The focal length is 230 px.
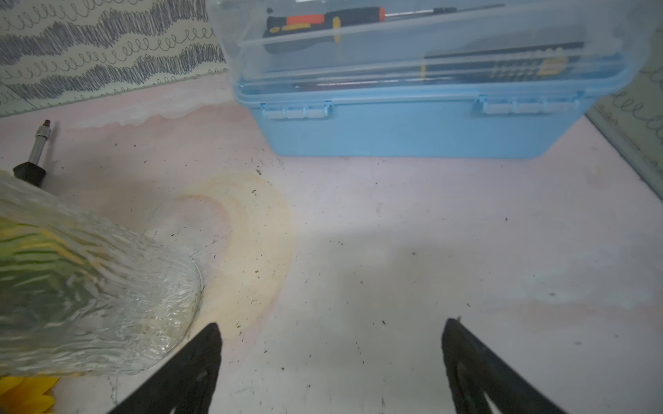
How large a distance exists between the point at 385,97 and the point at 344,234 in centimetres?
10.1

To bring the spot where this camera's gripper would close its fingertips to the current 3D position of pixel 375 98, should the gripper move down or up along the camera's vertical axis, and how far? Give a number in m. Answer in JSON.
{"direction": "up", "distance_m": 0.118}

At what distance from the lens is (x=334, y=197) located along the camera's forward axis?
20.8cm

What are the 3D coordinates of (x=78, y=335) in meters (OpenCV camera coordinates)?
(-0.123, 0.061, 0.114)

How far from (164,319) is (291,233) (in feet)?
0.327

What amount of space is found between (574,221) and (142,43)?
53.2 centimetres

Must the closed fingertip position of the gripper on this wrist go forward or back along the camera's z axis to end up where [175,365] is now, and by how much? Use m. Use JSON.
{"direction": "back", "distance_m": 0.025}

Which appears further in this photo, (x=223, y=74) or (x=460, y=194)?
(x=223, y=74)

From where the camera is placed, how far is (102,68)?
0.362 m

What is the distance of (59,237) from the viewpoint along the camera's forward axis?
0.348ft

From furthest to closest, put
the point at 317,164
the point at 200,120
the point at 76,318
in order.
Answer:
the point at 200,120 → the point at 317,164 → the point at 76,318

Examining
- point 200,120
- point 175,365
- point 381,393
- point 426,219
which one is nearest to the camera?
point 175,365

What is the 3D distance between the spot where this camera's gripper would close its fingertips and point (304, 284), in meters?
0.083

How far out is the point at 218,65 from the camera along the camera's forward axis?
0.366 metres

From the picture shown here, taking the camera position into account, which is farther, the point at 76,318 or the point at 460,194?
the point at 460,194

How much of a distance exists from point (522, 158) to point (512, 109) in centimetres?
6.7

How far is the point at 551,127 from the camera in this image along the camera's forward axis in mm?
165

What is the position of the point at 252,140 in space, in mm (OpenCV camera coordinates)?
(-85, -65, 261)

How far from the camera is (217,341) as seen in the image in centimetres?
9.3

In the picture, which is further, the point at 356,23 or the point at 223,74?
the point at 223,74

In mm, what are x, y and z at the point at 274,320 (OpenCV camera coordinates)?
(-39, 79, 166)

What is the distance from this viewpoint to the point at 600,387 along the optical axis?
125 millimetres

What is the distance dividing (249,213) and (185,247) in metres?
0.062

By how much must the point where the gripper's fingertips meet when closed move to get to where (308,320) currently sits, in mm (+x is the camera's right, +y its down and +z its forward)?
(-15, 27, 68)

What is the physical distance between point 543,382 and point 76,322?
0.246 meters

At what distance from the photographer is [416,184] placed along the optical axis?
0.202 metres

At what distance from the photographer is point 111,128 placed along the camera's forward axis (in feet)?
1.032
